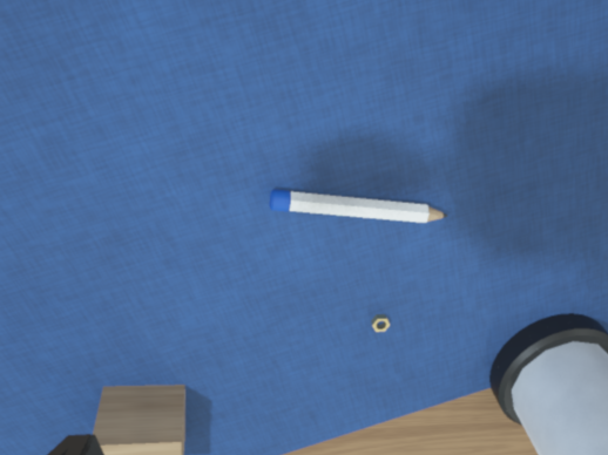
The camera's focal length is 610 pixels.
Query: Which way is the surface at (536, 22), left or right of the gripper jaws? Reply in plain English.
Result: I'm going with right.
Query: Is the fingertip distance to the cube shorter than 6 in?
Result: No.
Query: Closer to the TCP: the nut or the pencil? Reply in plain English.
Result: The pencil.
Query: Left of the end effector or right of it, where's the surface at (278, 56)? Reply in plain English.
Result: Confirmed: left.
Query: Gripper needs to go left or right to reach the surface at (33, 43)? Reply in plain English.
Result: Pretty sure it's left.
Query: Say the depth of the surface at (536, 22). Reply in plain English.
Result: The surface at (536, 22) sits about 11.7 in away.
